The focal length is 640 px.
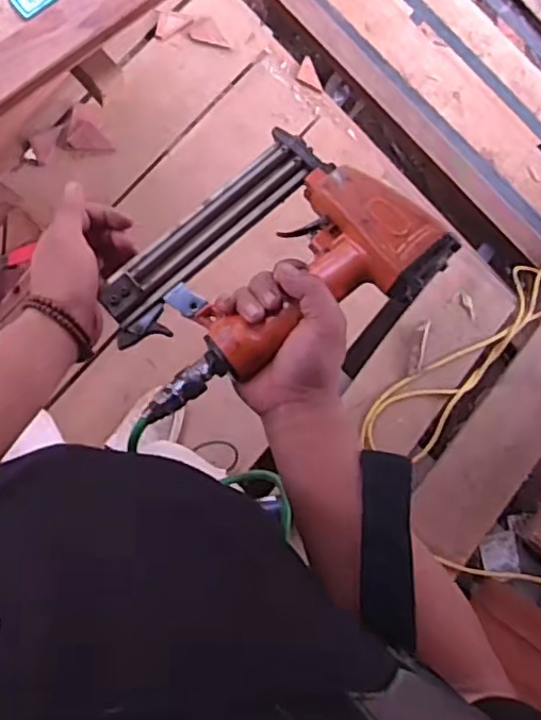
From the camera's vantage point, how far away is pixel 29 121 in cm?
123.1

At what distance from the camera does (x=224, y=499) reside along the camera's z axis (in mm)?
425

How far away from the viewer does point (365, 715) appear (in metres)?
0.25

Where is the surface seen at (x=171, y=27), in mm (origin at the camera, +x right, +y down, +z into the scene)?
(-215, -722, 1281)

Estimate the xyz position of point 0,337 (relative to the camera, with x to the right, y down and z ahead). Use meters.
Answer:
(-0.189, -0.019, 0.432)

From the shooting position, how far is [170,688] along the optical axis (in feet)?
0.74

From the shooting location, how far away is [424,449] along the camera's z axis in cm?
148.6

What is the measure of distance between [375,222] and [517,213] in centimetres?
131.2

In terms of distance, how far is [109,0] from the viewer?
0.80 m

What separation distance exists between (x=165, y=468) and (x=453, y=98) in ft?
5.17

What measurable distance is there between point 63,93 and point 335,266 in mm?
1024

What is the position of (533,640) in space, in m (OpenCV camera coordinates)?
(0.477, 0.503, 1.321)

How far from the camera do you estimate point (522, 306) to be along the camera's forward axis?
154.9cm

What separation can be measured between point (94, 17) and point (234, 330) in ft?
1.91

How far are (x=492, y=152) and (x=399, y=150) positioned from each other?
42.6 centimetres

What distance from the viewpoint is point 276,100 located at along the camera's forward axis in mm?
1342

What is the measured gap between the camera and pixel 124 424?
1.28m
